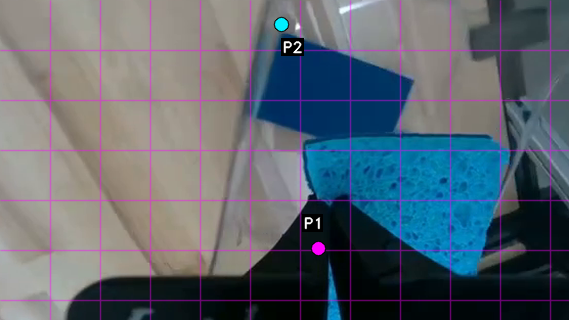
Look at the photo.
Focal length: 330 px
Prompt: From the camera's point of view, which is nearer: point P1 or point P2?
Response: Of point P1 and point P2, the one in front from the camera's view is point P1.

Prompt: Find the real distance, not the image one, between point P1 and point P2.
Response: Taking depth into account, point P1 and point P2 are 8.1 inches apart.

